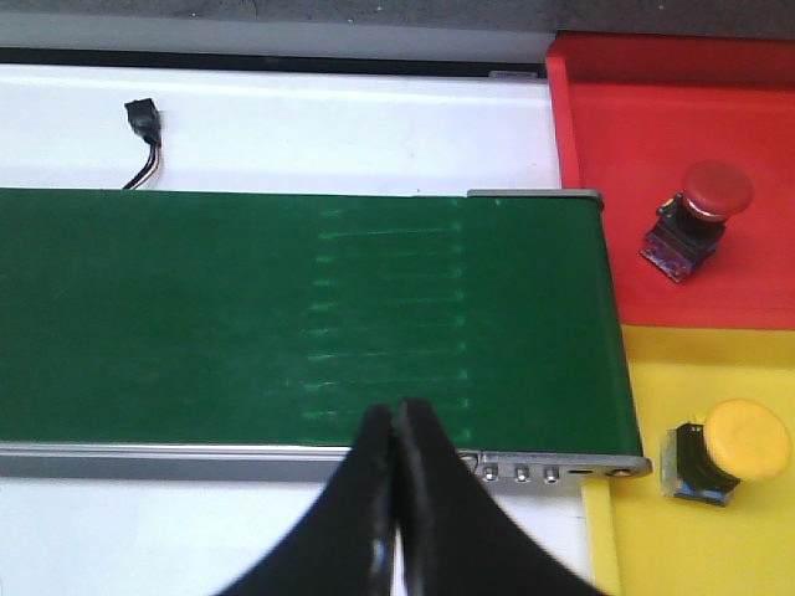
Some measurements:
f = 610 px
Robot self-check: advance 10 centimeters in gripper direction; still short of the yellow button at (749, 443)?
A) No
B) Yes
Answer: B)
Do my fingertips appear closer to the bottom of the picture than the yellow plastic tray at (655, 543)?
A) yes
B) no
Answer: B)
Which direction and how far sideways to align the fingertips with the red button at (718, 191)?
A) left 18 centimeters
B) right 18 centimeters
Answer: B)
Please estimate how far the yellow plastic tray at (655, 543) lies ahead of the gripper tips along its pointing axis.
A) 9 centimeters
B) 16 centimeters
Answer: B)
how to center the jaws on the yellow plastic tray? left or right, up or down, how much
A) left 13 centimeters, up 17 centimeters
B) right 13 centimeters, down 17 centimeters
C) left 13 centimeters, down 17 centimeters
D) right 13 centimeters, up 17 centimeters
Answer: B)
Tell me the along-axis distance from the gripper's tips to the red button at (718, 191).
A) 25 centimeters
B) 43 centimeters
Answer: A)
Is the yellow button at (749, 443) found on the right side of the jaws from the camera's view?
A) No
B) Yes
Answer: B)
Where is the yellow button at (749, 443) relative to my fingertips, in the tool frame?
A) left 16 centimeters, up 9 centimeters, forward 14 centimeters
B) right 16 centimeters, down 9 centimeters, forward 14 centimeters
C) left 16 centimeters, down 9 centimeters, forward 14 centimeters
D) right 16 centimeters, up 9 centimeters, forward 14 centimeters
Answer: B)
